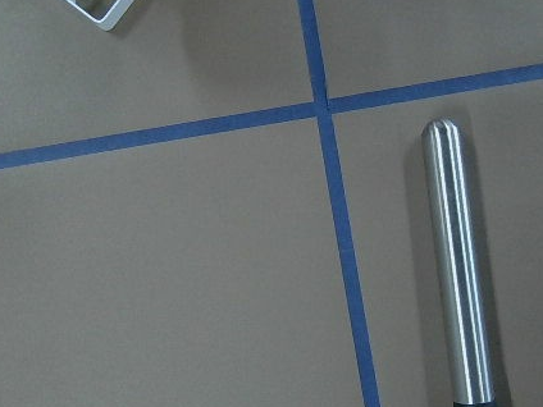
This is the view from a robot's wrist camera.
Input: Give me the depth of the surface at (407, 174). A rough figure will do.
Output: 15 inches.
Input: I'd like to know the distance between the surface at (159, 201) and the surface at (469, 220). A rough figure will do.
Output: 8 inches.
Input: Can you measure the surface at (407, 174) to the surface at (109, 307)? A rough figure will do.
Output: 8 inches.
